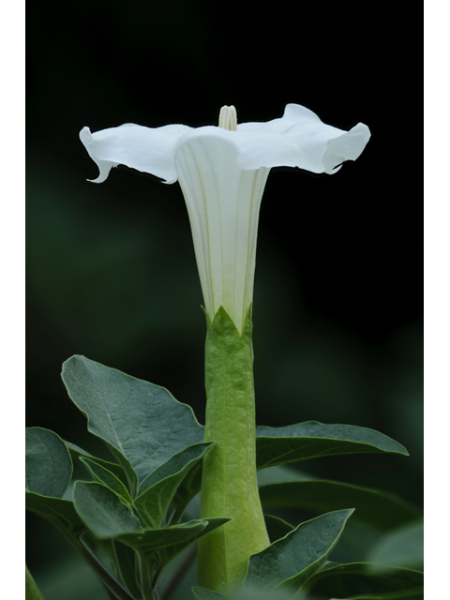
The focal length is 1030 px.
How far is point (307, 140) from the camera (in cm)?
33.2
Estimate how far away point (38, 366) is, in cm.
49.7
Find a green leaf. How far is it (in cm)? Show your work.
Pixel: (338, 499)
Edges: (260, 489), (419, 512)
Size in pixels = √((419 − 260)² + (512 − 489)²) = 161 px
Physical size ≈ 6.5 cm
Depth = focal length × physical size ÷ size in pixels = 1030 × 6.5 ÷ 161 = 41.6 cm
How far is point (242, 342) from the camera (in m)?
0.36
